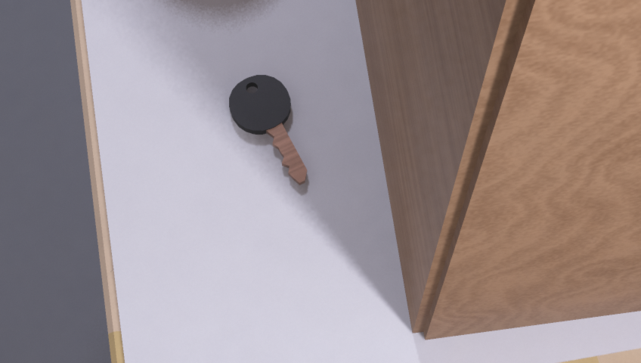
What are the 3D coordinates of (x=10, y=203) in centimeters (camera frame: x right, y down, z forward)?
(-29.5, 2.1, 116.6)

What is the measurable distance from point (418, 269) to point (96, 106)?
13.1cm

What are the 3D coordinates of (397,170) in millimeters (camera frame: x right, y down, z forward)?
(23, -3, 364)

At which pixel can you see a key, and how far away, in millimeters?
(267, 117), 405 millimeters

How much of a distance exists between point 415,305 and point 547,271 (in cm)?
5.0

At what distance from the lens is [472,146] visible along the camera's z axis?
24.6 cm

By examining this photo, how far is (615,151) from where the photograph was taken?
0.828ft

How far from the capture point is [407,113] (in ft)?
1.074

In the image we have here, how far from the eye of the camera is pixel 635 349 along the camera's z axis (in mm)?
380

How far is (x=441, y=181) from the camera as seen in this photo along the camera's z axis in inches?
11.14

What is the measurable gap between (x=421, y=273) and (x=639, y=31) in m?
0.148

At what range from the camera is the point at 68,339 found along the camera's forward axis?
1117 mm

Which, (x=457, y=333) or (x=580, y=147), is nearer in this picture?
(x=580, y=147)

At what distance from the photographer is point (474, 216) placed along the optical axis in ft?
0.912

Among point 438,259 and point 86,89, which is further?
point 86,89

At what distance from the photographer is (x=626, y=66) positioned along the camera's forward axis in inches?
8.45

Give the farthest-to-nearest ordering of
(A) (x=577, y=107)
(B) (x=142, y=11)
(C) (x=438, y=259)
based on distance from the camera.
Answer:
(B) (x=142, y=11) → (C) (x=438, y=259) → (A) (x=577, y=107)
